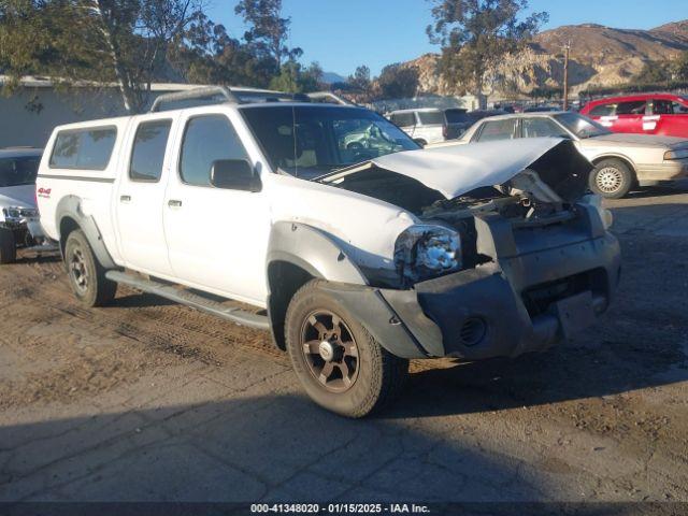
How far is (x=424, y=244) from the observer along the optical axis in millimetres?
3611

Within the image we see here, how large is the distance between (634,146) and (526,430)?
8910mm

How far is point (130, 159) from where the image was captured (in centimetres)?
585

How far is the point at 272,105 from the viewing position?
500 cm

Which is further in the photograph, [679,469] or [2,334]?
[2,334]

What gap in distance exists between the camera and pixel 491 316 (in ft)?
11.3

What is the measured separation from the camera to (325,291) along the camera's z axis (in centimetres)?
373

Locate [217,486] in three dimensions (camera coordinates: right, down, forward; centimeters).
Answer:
(-64, 116, 330)

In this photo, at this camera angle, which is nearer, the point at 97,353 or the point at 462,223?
the point at 462,223

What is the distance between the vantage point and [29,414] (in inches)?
171

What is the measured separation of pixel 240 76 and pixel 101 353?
1270 inches

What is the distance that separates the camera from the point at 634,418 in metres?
3.69

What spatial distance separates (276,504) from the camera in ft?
10.2

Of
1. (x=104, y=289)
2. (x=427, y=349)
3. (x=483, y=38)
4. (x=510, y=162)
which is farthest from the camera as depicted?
(x=483, y=38)

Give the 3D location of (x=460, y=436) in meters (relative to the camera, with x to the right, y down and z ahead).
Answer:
(0.65, 1.00, 3.63)

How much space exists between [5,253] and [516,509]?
8857 millimetres

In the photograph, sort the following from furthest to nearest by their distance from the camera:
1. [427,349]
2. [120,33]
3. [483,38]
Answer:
[483,38] → [120,33] → [427,349]

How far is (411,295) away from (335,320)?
0.61 m

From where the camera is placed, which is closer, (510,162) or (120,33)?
(510,162)

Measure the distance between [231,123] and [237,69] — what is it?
32837 mm

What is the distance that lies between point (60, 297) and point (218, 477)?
16.4 ft

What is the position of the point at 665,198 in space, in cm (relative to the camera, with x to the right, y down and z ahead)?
(566, -105, 1143)

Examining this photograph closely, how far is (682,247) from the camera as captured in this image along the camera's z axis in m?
7.60
